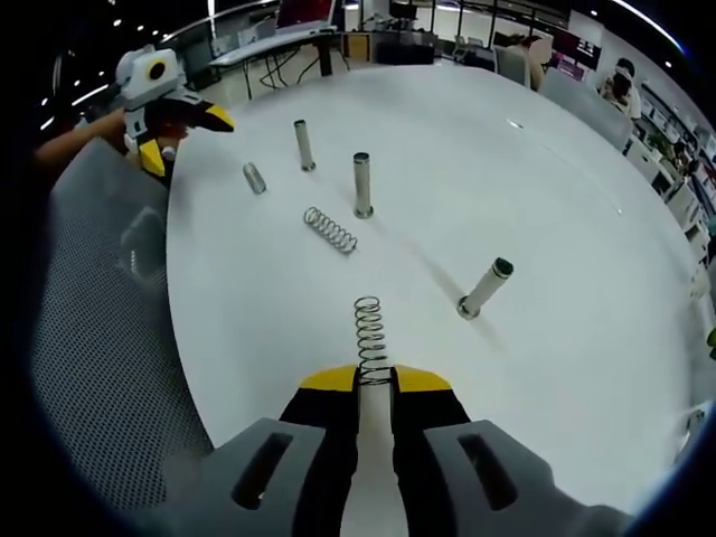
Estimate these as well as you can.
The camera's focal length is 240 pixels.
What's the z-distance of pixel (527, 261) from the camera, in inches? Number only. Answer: 6.7
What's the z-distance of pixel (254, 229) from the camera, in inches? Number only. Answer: 7.7
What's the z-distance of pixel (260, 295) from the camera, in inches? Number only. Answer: 6.4
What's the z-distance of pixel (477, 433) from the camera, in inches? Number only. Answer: 2.0
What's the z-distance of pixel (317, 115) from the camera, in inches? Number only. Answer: 12.9
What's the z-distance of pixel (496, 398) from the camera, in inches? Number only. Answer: 4.6
